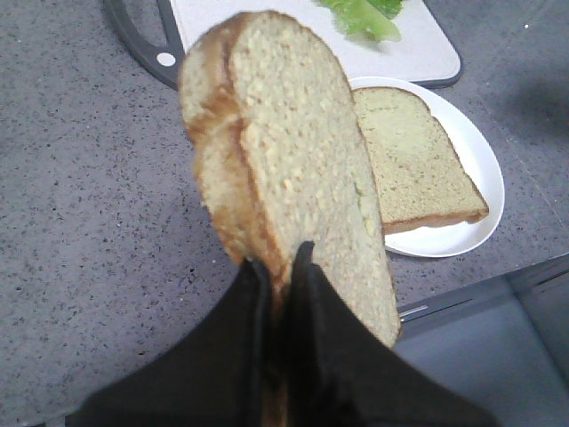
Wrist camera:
deeper of the bread seen at (x=293, y=151) and the spot at (x=21, y=107) - The spot at (x=21, y=107)
farther object (the spot at (x=215, y=216) | the plate seen at (x=476, y=178)) - The plate seen at (x=476, y=178)
depth of the spot at (x=365, y=173) - 7.5 in
straight-line distance the bread seen at (x=293, y=151) to the plate seen at (x=476, y=178) - 12.4 in
distance camera to the spot at (x=459, y=94) - 18.4 in
the spot at (x=281, y=232) camera depth - 4.7 in
